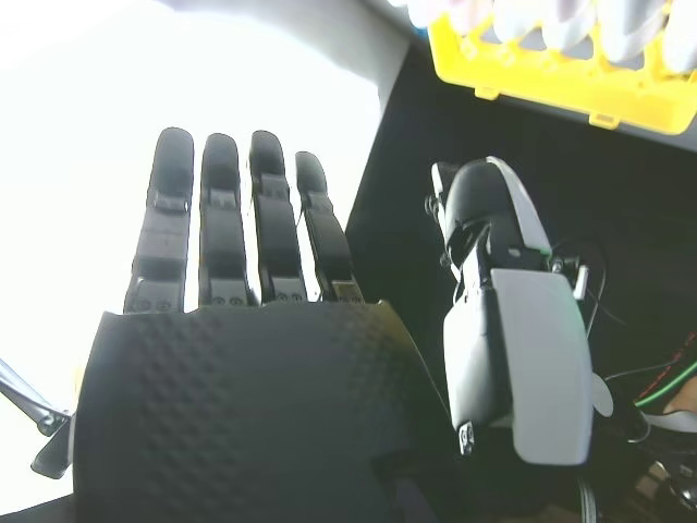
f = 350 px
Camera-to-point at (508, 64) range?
16.3 inches
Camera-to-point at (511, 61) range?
16.3 inches
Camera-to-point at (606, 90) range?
14.8 inches
